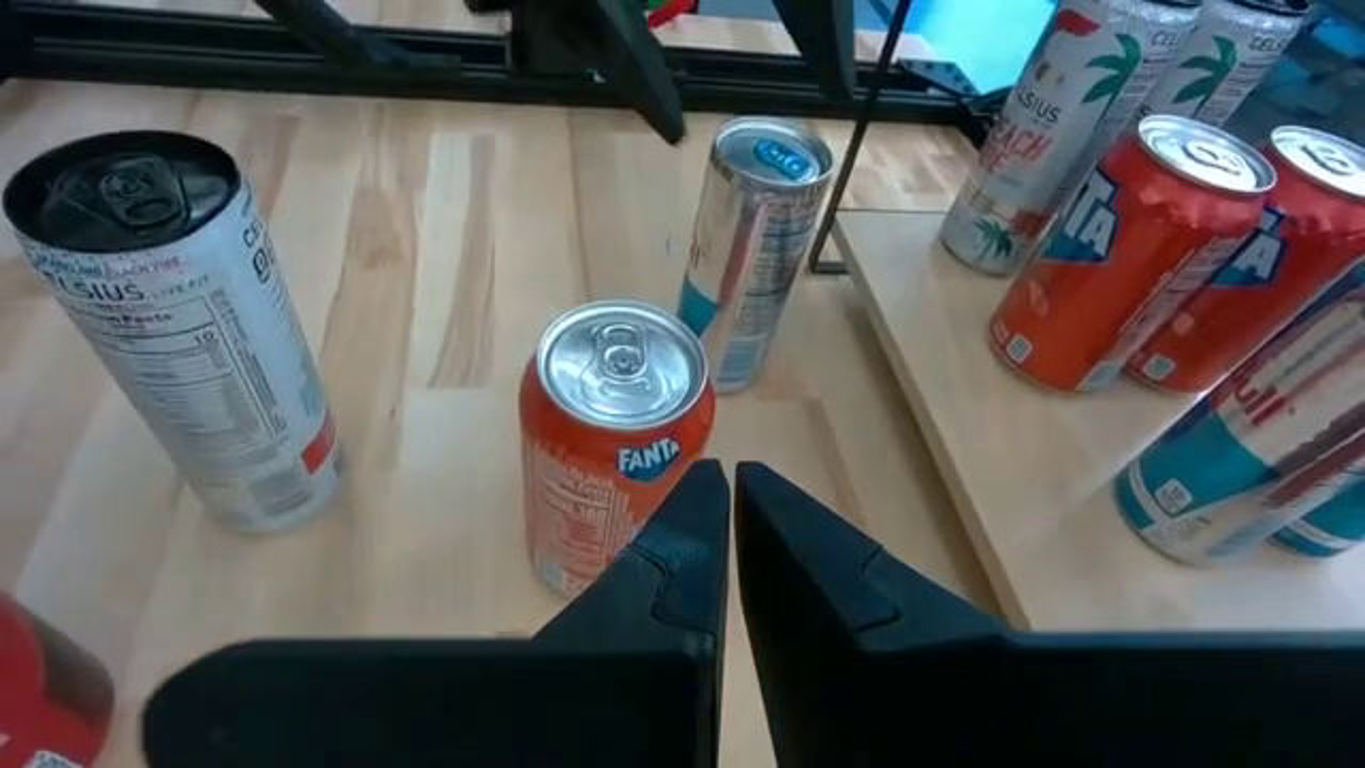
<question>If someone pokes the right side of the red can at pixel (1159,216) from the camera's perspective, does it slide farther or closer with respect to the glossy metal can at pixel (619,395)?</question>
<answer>Closer.</answer>
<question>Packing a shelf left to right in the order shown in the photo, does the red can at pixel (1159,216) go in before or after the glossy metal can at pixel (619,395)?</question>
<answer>After.</answer>
